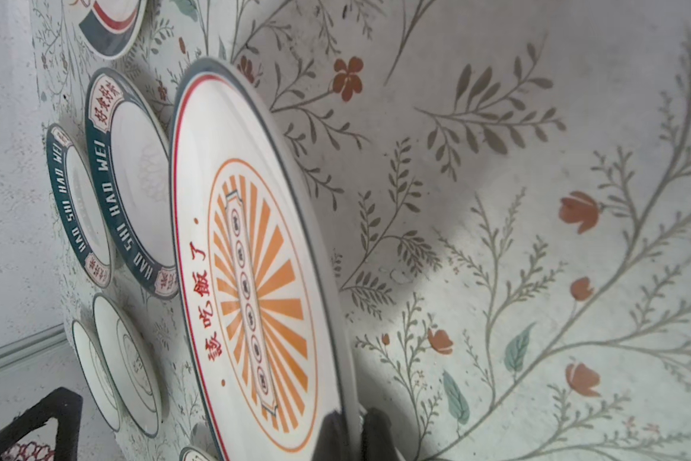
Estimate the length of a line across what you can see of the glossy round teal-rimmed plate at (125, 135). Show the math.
True size ≈ 18.2 cm
Opposite edges: (115, 71), (152, 292)
Size in the image = √((152 - 115)² + (292 - 71)²) = 224 px
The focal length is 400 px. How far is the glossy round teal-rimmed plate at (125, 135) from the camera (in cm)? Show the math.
Depth = focal length · true size / size in the image = 400 · 18.2 / 224 = 32.5 cm
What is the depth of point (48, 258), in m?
0.766
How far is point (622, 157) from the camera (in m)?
0.119
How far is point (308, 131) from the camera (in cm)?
20.6
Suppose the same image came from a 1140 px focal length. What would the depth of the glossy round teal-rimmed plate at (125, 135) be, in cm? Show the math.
Depth = focal length · true size / size in the image = 1140 · 18.2 / 224 = 92.6 cm
